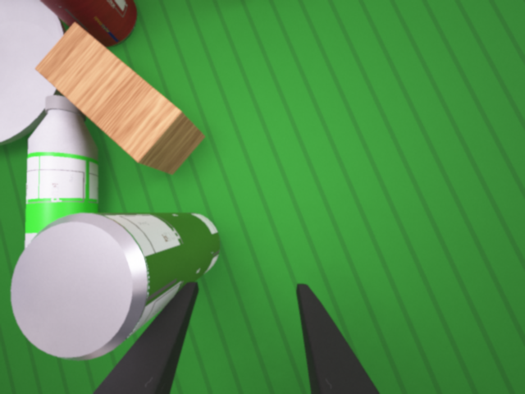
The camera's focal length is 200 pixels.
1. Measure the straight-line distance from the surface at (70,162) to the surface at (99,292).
16.2 cm.
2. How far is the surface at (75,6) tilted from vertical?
0°.
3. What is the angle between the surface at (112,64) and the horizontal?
0°.
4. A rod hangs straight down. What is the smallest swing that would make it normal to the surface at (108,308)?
0°.
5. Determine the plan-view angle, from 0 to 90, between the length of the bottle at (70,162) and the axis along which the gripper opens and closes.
85°.
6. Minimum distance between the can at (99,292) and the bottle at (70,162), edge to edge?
5.7 cm.
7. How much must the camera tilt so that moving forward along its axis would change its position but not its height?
84°.
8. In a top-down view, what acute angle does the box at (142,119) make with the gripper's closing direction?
39°.
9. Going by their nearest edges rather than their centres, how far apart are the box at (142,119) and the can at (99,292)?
4.3 cm.
